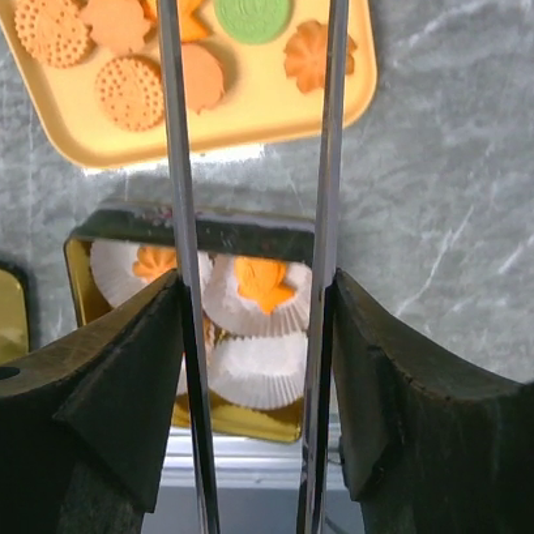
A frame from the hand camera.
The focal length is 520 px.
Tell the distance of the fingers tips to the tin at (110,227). It's 0.22m.
